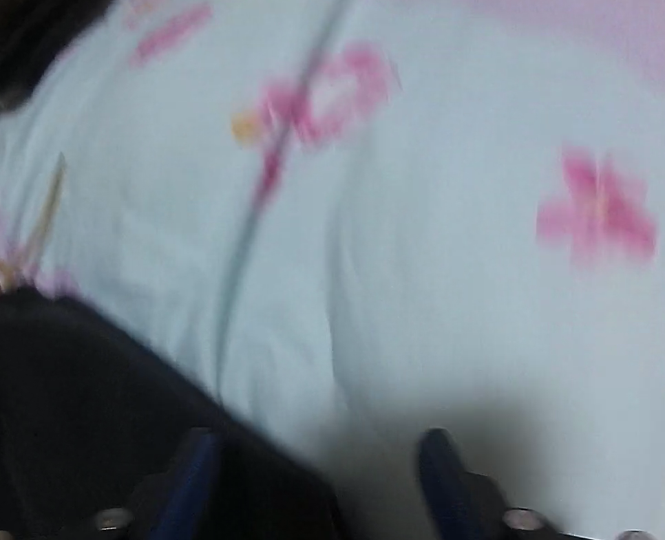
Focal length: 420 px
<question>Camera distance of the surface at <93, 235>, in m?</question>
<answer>0.230</answer>
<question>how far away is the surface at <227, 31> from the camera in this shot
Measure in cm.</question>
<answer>24.6</answer>
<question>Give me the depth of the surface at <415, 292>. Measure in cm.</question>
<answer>14.9</answer>
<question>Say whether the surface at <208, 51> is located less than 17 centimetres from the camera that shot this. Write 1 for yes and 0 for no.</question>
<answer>0</answer>
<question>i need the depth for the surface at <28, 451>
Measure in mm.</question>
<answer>149</answer>
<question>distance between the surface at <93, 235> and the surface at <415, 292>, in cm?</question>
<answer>19.6</answer>
